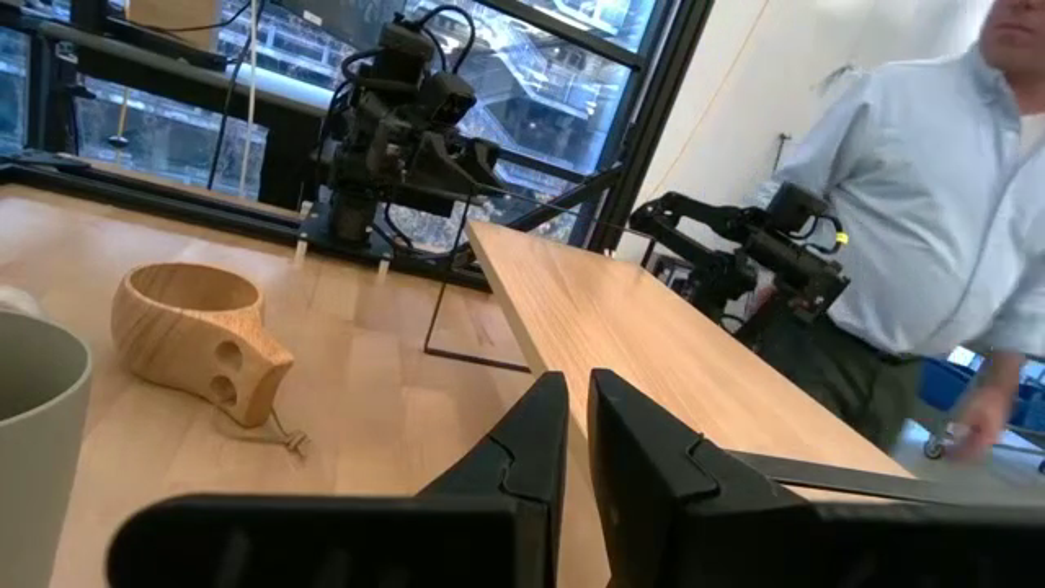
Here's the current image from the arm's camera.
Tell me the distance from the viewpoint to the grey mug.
7.4 inches.
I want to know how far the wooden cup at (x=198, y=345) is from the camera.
13.8 inches.
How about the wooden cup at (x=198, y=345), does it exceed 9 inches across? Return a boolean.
False
